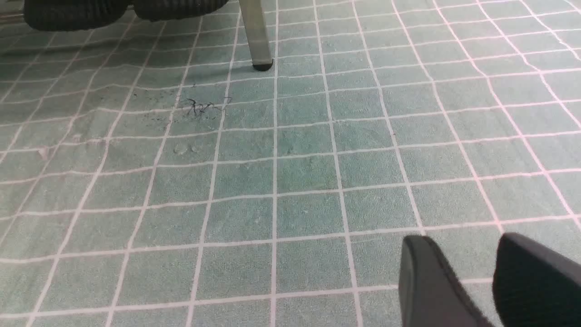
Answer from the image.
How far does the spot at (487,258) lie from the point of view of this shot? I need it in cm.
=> 24.6 centimeters
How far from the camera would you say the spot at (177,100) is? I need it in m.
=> 0.391 meters
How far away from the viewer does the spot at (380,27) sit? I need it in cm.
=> 46.4 centimeters
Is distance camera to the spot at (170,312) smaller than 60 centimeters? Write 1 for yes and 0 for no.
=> 1
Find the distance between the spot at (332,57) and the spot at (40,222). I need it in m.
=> 0.298 meters
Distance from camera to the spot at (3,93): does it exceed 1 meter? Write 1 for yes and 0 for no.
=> 0
